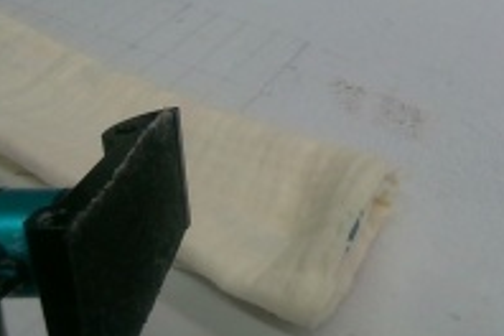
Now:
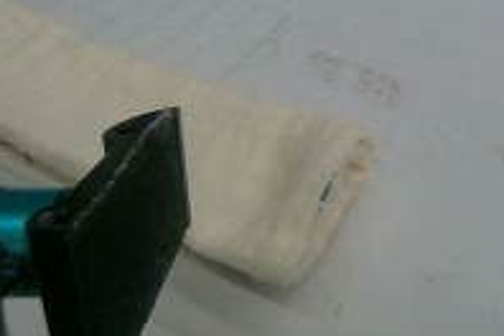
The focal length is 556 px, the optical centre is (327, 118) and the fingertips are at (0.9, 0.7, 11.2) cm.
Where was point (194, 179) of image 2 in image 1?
[218, 212]
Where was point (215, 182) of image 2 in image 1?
[240, 217]
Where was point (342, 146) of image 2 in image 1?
[369, 181]
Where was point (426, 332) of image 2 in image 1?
out of view
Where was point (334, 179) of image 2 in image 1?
[361, 216]
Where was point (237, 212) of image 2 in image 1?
[264, 249]
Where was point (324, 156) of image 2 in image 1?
[351, 192]
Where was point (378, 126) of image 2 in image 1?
[400, 158]
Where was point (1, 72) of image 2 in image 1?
[27, 102]
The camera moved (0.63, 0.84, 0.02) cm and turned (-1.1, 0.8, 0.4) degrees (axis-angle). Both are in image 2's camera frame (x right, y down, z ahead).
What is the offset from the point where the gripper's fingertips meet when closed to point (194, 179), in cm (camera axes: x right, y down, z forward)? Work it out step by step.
Match in image 1: (218, 212)
Lens distortion: small
Corrected for the turn = (218, 212) rotated by (1.1, -0.8, -0.4) degrees = (211, 202)
Parallax in y = 202 − 179 = 23 px
Pixels from centre = 202 − 118 = 84 px
Depth = (focal length × move down − pixels from centre × move ahead) / parallax = (556 × 0.84 − 84 × 0.02) / 23 = (467.04 − 1.68) / 23 = 465.36 / 23 = 20.2 cm
Right of the camera = (x − centre x) × depth / focal length = (194 − 327) × 20.2 / 556 = -4.8 cm
Down from the camera = (y − centre y) × depth / focal length = (179 − 118) × 20.2 / 556 = 2.2 cm
From the fingertips = (right, down, depth) − fingertips = (-4.8, 2.2, 20.2) − (0.9, 0.7, 11.2) = (-5.7, 1.5, 9.0) cm
Would the fingertips close on that exact spot? no
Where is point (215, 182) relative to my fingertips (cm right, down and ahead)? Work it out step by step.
Match in image 1: (240, 217)
Lens distortion: small
Corrected for the turn = (240, 217) rotated by (1.1, -0.8, -0.4) degrees = (233, 207)
Parallax in y = 207 − 182 = 25 px
Pixels from centre = 207 − 118 = 89 px
Depth = (focal length × move down − pixels from centre × move ahead) / parallax = (556 × 0.84 − 89 × 0.02) / 25 = (467.04 − 1.78) / 25 = 465.26 / 25 = 18.6 cm
Right of the camera = (x − centre x) × depth / focal length = (215 − 327) × 18.6 / 556 = -3.7 cm
Down from the camera = (y − centre y) × depth / focal length = (182 − 118) × 18.6 / 556 = 2.1 cm
From the fingertips = (right, down, depth) − fingertips = (-3.7, 2.1, 18.6) − (0.9, 0.7, 11.2) = (-4.6, 1.4, 7.4) cm
Would the fingertips close on that exact spot? no
